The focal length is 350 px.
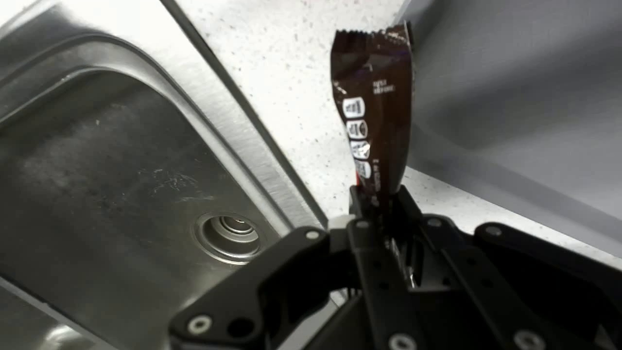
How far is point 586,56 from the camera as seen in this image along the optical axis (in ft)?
0.599

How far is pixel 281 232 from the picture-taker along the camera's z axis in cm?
30.1

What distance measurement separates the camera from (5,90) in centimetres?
24.1

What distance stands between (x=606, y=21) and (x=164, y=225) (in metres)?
0.515

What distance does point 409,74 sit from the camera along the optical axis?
0.119 m

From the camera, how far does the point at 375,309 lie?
0.080 metres

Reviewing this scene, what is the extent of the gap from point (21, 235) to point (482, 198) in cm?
51.3

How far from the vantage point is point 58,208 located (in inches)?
18.34

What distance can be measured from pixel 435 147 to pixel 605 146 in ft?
0.326

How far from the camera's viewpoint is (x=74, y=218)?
0.478m

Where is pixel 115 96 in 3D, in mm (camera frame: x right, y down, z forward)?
(-194, -72, 347)

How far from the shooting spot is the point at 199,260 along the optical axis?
1.825 feet

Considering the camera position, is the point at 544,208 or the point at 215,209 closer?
the point at 544,208

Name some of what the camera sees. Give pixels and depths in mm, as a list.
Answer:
- brown wrapped bar (374, 111): 126 mm
- steel sink (122, 160): 428 mm

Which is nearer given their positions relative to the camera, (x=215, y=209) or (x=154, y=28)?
(x=154, y=28)

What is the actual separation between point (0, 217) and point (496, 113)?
52.8 centimetres

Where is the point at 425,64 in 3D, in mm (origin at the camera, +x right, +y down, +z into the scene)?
(61, -58, 194)

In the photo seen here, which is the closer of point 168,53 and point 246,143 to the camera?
point 168,53
